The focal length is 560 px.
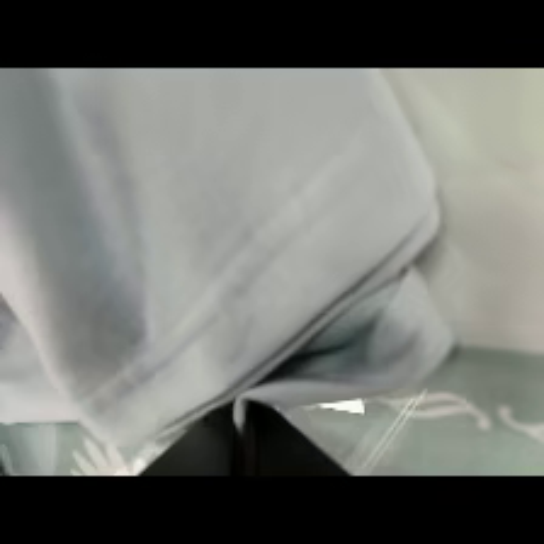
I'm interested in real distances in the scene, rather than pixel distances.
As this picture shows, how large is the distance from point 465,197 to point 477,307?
33mm

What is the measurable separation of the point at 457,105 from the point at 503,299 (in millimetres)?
54

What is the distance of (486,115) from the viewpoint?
134 mm

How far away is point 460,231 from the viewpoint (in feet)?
0.50

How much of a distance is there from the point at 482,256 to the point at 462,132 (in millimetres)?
34

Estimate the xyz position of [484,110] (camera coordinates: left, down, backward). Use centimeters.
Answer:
(-5.9, -4.6, -13.4)

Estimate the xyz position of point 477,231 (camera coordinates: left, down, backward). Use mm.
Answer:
(-65, -19, -150)

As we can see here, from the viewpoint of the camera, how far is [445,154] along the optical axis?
0.15 meters

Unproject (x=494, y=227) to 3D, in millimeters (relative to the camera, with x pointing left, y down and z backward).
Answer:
(-68, -20, -147)

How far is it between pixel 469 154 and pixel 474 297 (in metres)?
0.04

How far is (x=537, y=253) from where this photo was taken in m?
0.14

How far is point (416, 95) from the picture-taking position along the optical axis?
5.70 inches

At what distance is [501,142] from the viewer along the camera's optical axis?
5.29 inches

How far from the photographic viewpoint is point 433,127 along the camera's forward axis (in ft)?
0.48

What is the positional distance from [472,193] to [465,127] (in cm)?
1.7

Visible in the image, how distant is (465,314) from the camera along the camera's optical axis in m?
0.16

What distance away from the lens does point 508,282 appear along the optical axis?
15.1 centimetres
